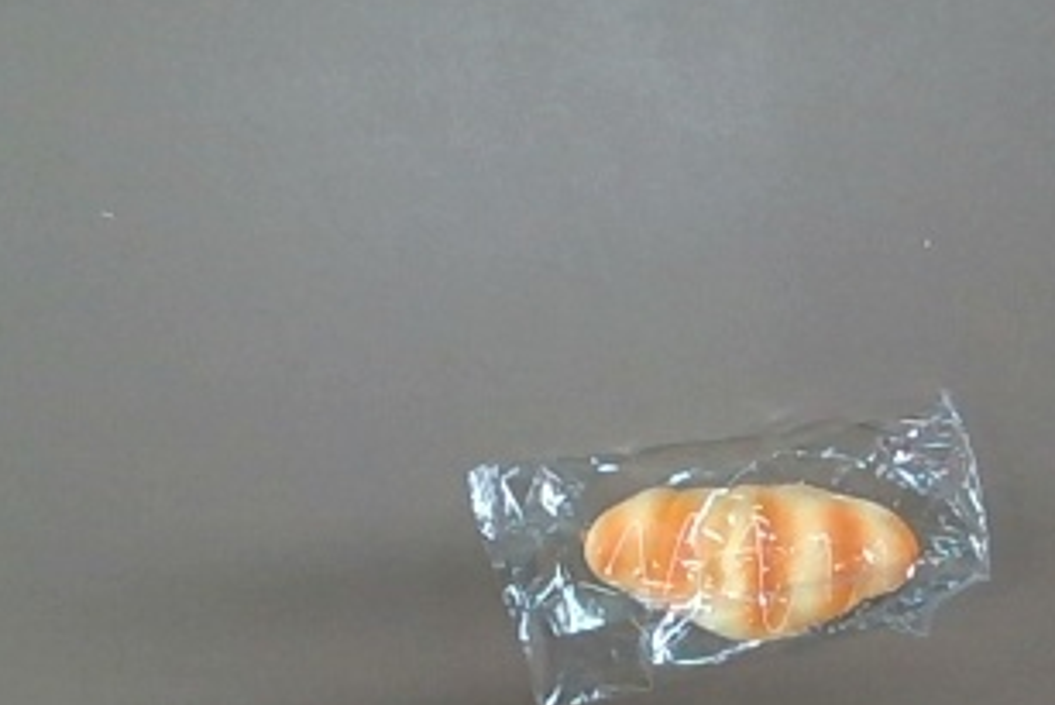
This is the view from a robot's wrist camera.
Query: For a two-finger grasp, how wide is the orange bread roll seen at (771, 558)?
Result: About 6.5 centimeters.
